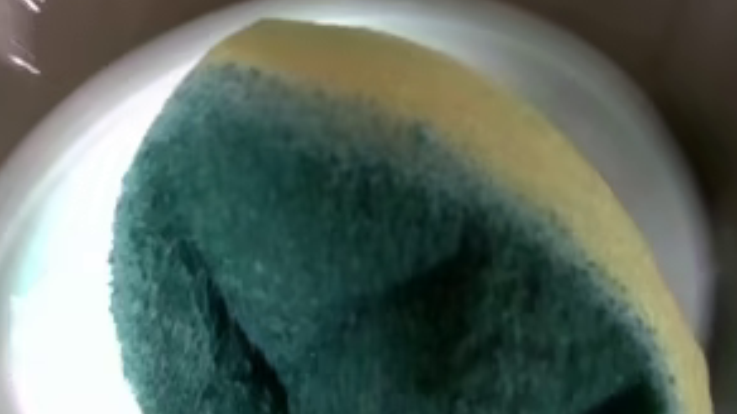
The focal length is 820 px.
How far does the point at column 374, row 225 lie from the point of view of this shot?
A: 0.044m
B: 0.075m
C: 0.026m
B: 0.075m
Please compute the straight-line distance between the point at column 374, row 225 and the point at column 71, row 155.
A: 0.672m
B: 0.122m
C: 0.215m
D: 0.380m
B: 0.122m
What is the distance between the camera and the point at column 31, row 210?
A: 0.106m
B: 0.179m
B: 0.179m
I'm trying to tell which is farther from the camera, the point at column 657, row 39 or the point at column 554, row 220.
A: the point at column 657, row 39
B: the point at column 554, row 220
A: the point at column 657, row 39
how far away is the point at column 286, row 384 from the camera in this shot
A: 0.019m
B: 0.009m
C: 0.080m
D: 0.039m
C: 0.080m
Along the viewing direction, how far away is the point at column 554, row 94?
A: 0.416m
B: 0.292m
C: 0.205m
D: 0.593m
C: 0.205m
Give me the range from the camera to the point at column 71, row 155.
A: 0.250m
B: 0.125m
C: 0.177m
C: 0.177m
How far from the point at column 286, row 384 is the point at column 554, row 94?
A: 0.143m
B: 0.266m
A: 0.143m
